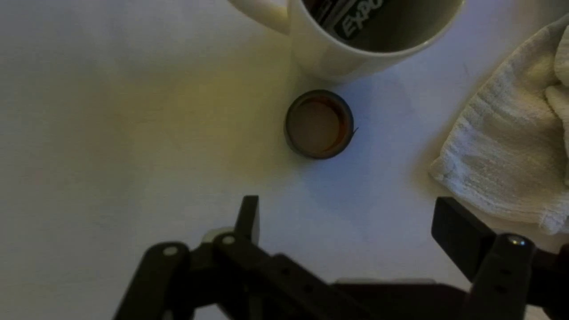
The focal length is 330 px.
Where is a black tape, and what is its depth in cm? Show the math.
Position in the image: (347, 122)
Opposite edges: (315, 90), (322, 159)
Span in the image = √((322 - 315)² + (159 - 90)²) = 69 px
True span ≈ 4.7 cm
Distance = focal length × true span / span in the image = 330 × 4.7 / 69 = 22.5 cm
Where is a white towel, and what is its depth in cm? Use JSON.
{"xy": [511, 147], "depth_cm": 25.1}
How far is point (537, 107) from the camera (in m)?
0.245
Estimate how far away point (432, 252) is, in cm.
25.5
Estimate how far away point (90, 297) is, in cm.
24.2
